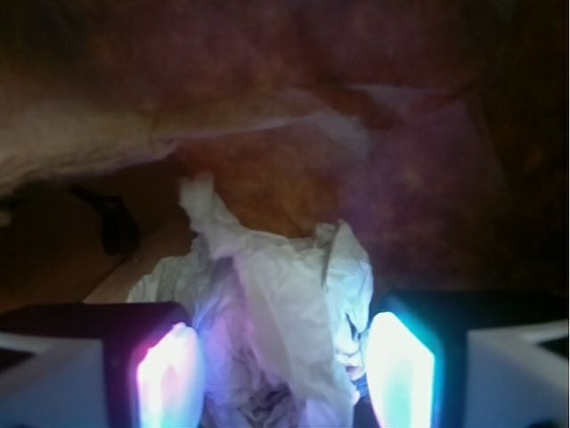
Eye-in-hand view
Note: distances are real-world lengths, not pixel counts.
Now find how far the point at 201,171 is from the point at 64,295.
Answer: 5.3 cm
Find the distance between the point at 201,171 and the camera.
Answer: 8.7 cm
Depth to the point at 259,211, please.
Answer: 8.9 cm
